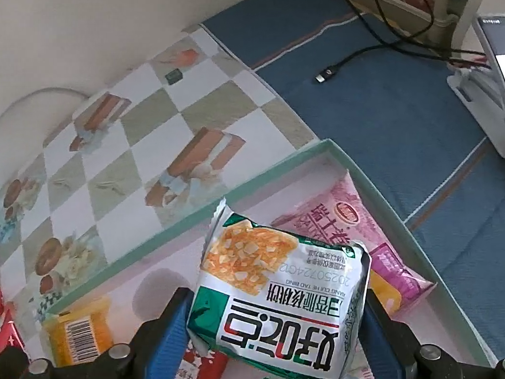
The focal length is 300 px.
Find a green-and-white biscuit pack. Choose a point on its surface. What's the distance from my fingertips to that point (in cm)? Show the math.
Where the fingertips would meet: at (274, 295), depth ≈ 12.9 cm
Green-and-white biscuit pack: at (281, 299), depth ≈ 10.0 cm
Forward = object depth - fingertip depth = 10.0 - 12.9 = -2.9 cm
Right of the fingertips ≈ 0.2 cm
Down from the fingertips ≈ -0.7 cm
Total distance = sqrt(forward^2 + right^2 + down^2) = sqrt((-2.9)^2 + 0.2^2 + (-0.7)^2) = 3.0 cm
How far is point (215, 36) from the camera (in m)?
0.343
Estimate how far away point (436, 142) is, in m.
0.228
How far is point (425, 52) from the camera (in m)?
0.270
